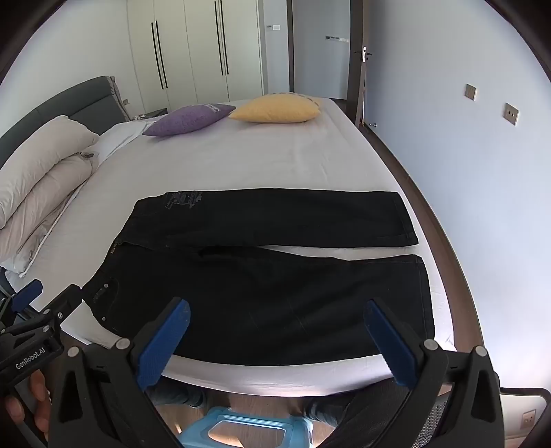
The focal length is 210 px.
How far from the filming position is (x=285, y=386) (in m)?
0.261

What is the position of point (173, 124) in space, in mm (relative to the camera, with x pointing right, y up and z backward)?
(-520, 583, -866)

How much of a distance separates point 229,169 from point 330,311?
20.38 inches

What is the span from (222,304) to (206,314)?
0.034 m

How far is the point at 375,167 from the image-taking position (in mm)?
586

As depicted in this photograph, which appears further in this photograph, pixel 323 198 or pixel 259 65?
pixel 259 65

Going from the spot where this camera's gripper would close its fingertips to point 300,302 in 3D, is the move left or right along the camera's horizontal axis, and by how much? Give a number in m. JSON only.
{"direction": "right", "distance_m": 0.040}

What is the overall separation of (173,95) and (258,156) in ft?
8.953

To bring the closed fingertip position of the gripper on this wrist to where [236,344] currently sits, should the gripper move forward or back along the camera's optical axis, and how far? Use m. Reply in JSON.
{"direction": "forward", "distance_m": 0.166}

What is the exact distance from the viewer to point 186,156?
74.4cm

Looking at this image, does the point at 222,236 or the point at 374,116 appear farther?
the point at 374,116

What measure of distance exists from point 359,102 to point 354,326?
2.389m

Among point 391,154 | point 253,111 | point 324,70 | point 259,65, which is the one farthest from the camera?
point 324,70

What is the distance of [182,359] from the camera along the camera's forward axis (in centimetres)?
28.1

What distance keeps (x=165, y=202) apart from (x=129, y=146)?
89.6cm

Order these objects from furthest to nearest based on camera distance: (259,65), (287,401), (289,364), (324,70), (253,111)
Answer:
(324,70)
(259,65)
(253,111)
(287,401)
(289,364)

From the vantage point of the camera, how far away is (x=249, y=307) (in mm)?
335

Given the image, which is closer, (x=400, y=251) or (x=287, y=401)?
(x=400, y=251)

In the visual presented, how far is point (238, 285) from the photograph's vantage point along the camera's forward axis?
36.4cm

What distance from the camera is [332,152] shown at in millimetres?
660

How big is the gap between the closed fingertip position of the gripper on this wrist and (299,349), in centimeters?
20.4

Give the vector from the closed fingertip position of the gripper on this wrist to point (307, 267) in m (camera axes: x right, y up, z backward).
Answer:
(0.057, -0.015, -0.250)

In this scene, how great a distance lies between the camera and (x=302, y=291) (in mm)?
348

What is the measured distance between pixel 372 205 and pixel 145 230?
22.35 inches

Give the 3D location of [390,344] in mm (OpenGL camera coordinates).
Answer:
(54, -49, -80)

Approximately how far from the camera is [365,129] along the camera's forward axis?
2.183m

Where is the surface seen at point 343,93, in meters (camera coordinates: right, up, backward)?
(1.279, 2.728, -3.103)
